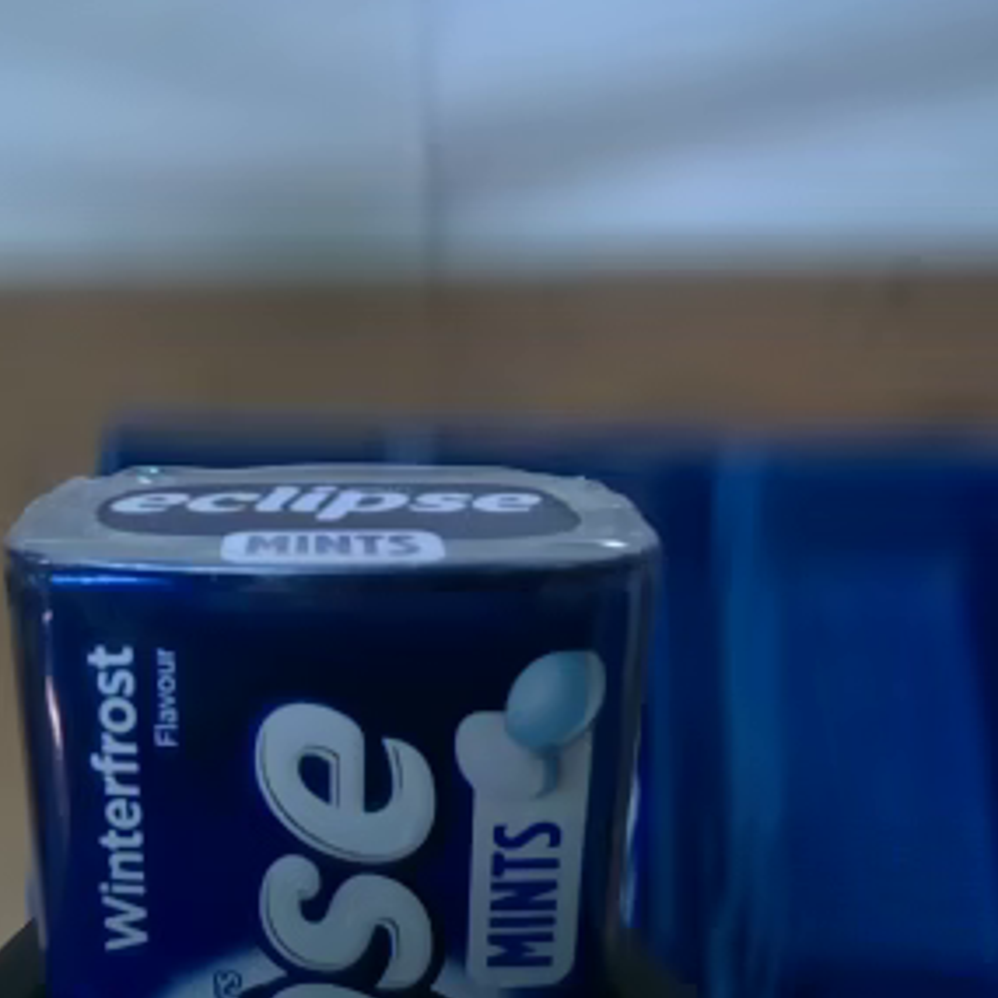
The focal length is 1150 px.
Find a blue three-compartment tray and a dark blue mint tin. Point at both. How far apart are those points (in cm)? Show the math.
Blue three-compartment tray: pixel (922, 726), depth ≈ 38.1 cm
Dark blue mint tin: pixel (341, 810), depth ≈ 6.8 cm
Gap across the image ≈ 19.5 cm
Depth gap = 38.1 − 6.8 = 31.3 cm
Total distance = √(gap across the image² + depth gap²) = √(19.5² + 31.3²) = 36.9 cm
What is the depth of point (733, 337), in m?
0.451
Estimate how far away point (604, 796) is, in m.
0.069
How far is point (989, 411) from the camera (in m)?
0.429
